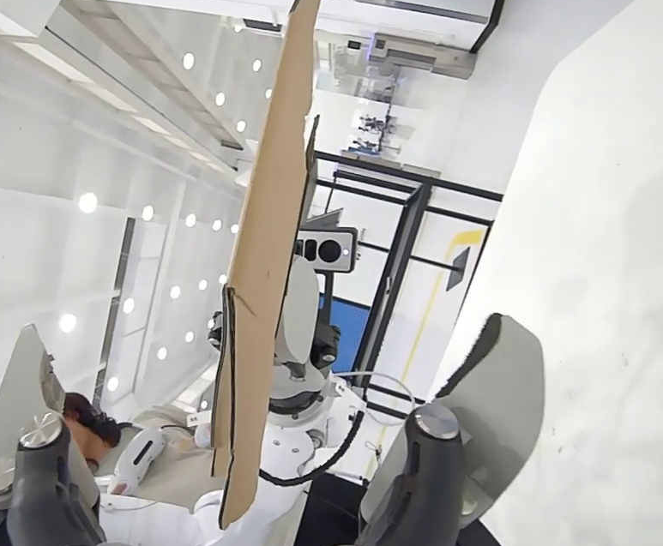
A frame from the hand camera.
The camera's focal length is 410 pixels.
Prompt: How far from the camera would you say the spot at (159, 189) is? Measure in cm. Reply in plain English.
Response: Seen from the camera, the spot at (159, 189) lies at a depth of 521.5 centimeters.

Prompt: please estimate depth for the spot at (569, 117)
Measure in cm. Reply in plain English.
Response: The spot at (569, 117) lies at roughly 54.9 centimeters from the camera.

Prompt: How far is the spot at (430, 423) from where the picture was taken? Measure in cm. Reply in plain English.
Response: The range from the camera to the spot at (430, 423) is 8.9 centimeters.

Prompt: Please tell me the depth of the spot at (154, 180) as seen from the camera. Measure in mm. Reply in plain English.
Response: From where the picture was taken, the spot at (154, 180) is about 5088 millimeters away.

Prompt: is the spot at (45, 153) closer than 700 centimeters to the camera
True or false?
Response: true

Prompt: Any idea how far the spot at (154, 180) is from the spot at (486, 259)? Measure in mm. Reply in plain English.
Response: The estimated distance from the spot at (486, 259) to the spot at (154, 180) is 5207 millimeters.

